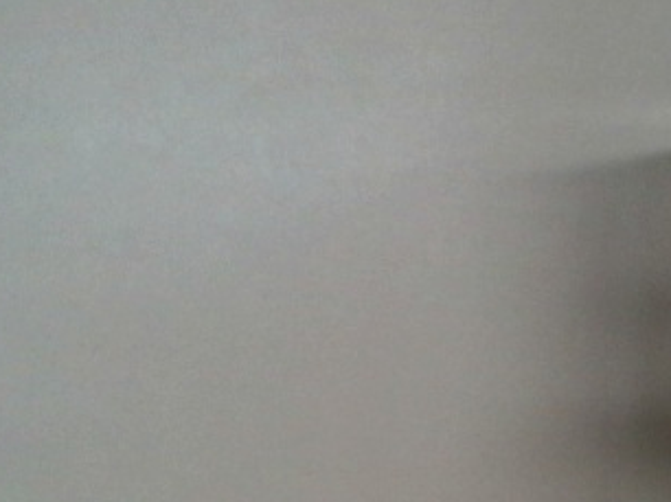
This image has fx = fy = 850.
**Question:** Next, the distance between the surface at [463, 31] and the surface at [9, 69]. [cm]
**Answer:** About 31.8 cm

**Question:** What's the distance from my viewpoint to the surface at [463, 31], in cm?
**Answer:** About 59.1 cm

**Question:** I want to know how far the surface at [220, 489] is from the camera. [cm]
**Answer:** About 64.6 cm

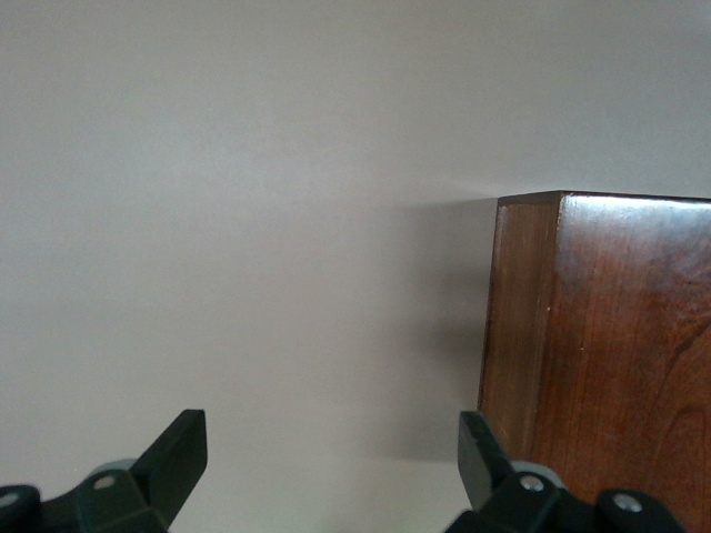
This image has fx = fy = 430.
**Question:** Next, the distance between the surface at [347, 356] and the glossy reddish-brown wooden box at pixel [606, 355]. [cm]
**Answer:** About 34.8 cm

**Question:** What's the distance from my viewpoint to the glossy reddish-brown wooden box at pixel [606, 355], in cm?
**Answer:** About 41.6 cm

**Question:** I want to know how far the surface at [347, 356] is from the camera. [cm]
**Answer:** About 64.5 cm

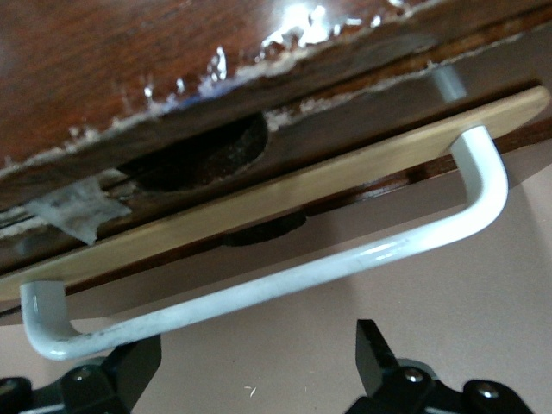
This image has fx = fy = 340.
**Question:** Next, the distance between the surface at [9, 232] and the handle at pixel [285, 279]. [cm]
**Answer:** About 7.6 cm

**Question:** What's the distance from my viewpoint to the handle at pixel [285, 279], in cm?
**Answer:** About 10.3 cm

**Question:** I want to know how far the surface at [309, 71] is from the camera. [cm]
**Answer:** About 6.3 cm

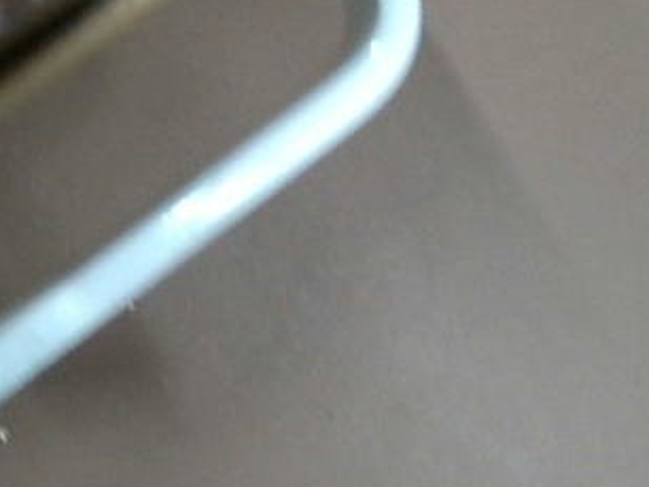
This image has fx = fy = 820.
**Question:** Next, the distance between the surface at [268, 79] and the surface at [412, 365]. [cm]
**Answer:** About 10.6 cm

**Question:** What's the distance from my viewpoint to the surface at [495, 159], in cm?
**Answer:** About 28.7 cm

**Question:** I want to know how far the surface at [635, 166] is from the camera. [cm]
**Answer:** About 30.4 cm

